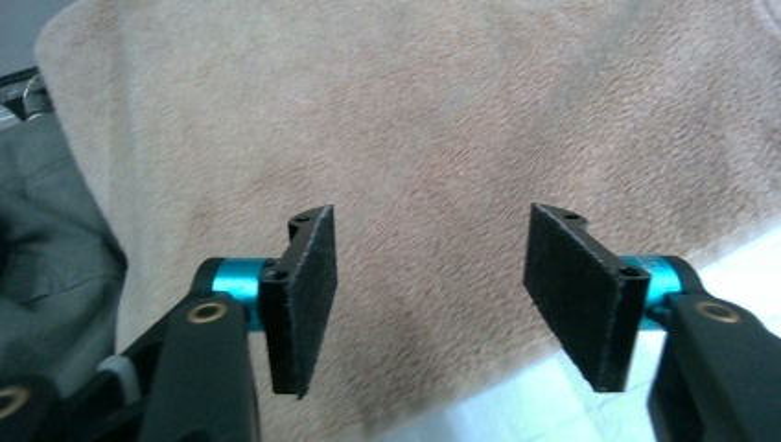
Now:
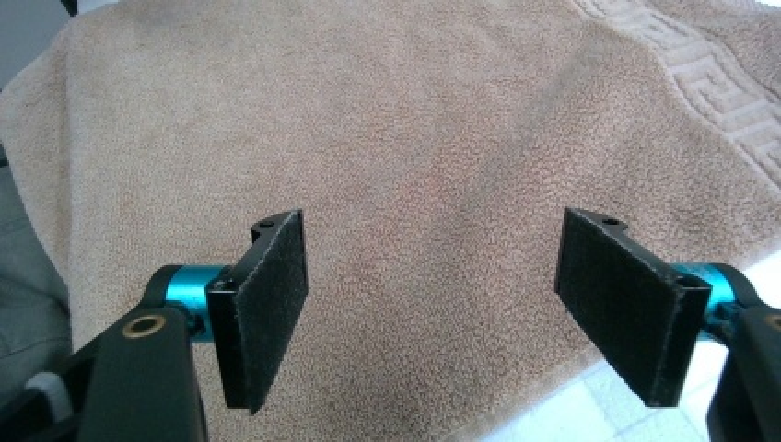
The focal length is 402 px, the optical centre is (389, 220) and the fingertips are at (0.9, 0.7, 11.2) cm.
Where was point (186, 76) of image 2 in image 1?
[239, 10]
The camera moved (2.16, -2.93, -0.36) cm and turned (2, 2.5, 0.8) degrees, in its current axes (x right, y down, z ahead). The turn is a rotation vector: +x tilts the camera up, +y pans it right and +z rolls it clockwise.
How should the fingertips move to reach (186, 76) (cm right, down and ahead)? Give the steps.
Same point in image 1: (239, 10)
Lens distortion: small
Without the rotation = (239, 10) rotated by (-2, -2.5, -0.8) degrees = (219, 26)
Shift in y = 26 - 76 = -50 px
Pixels from centre = 26 - 220 = -194 px
Depth = (focal length × move down - pixels from centre × move ahead) / shift = (402 × (-2.93) - (-194) × (-0.36)) / (-50) = (-1177.86 - 69.84) / (-50) = -1247.7 / (-50) = 25.0 cm
Right of the camera ≈ -12.7 cm
Down from the camera ≈ -9.1 cm
From the fingertips = (right, down, depth) - fingertips = (-12.7, -9.1, 25.0) - (0.9, 0.7, 11.2) = (-13.6, -9.8, 13.8) cm
If I closed now, would that point be between the fingertips? no
